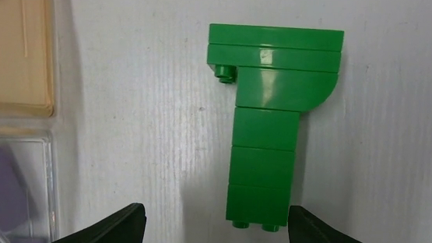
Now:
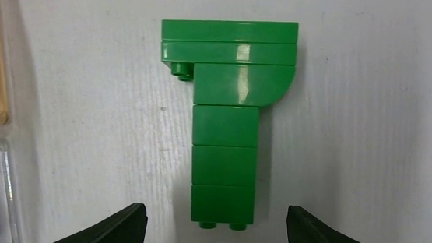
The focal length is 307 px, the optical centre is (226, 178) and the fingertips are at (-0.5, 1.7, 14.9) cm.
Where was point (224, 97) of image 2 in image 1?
[266, 101]
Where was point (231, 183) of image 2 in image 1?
[267, 184]
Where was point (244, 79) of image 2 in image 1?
[286, 84]
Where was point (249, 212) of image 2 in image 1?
[283, 214]
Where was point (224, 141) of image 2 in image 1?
[263, 143]
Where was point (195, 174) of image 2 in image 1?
[233, 174]
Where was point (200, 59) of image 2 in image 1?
[244, 63]
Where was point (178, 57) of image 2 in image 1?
[223, 60]
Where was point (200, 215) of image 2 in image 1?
[234, 214]
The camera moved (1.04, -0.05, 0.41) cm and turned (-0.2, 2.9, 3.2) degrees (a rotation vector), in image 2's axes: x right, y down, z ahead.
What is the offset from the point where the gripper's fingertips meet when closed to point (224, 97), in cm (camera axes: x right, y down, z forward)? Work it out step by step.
Match in image 1: (266, 101)
Lens distortion: small
With the camera's turn undone = (266, 101) rotated by (0.2, -2.9, -3.2) degrees = (246, 99)
Shift in x = 246 - 224 = 22 px
Pixels from centre = 246 - 226 = 20 px
Depth = (focal length * move right - pixels from centre * move ahead) / shift = (307 * 1.04 - 20 * 0.41) / 22 = (319.28 - 8.2) / 22 = 311.08 / 22 = 14.1 cm
Right of the camera = (x - centre x) * depth / focal length = (224 - 226) * 14.1 / 307 = -0.1 cm
Down from the camera = (y - centre y) * depth / focal length = (97 - 178) * 14.1 / 307 = -3.7 cm
Offset = (right, down, depth) - fingertips = (-0.1, -3.7, 14.1) - (-0.5, 1.7, 14.9) = (0.4, -5.4, -0.8) cm
Between the fingers? no
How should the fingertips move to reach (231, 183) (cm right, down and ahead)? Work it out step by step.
Match in image 1: (267, 184)
Lens distortion: small
With the camera's turn undone = (267, 184) rotated by (0.2, -2.9, -3.2) degrees = (252, 181)
Shift in x = 252 - 231 = 21 px
Pixels from centre = 252 - 226 = 26 px
Depth = (focal length * move right - pixels from centre * move ahead) / shift = (307 * 1.04 - 26 * 0.41) / 21 = (319.28 - 10.66) / 21 = 308.62 / 21 = 14.7 cm
Right of the camera = (x - centre x) * depth / focal length = (231 - 226) * 14.7 / 307 = 0.2 cm
Down from the camera = (y - centre y) * depth / focal length = (183 - 178) * 14.7 / 307 = 0.2 cm
Offset = (right, down, depth) - fingertips = (0.2, 0.2, 14.7) - (-0.5, 1.7, 14.9) = (0.7, -1.5, -0.2) cm
Between the fingers? maybe
